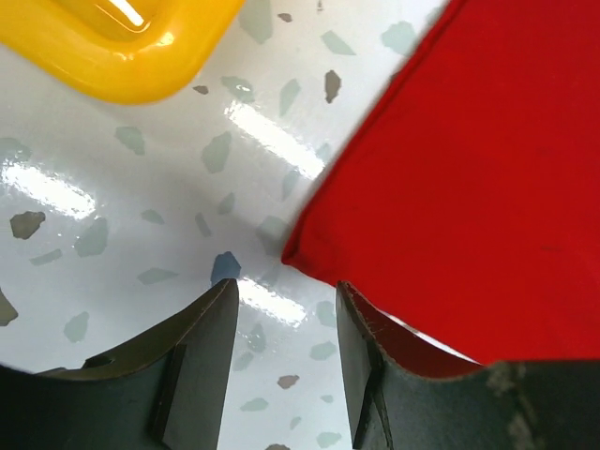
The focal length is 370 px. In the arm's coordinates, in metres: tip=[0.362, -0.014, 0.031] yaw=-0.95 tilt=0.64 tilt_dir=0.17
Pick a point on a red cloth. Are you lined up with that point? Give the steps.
Red cloth: at (457, 208)
Where the gripper would land, going straight down: (274, 271)
Error right in the image ≈ 0.096 m
Error up in the image ≈ 0.023 m
Image right, in the arm's axes = (cos(yaw), sin(yaw)) = (cos(-0.95), sin(-0.95)) = (0.582, -0.813)
Image up, in the arm's axes = (-sin(yaw), cos(yaw)) = (0.813, 0.582)
Move = error right × image right + error up × image up = 0.096 × (0.582, -0.813) + 0.023 × (0.813, 0.582) = (0.075, -0.065) m
Target = tip + move = (0.362, -0.014) + (0.075, -0.065) = (0.437, -0.079) m
Length of the move = √(0.075² + (-0.065)²) = 0.099 m
Lined up (within 0.02 m)? 0.099 ≥ 0.02, so no
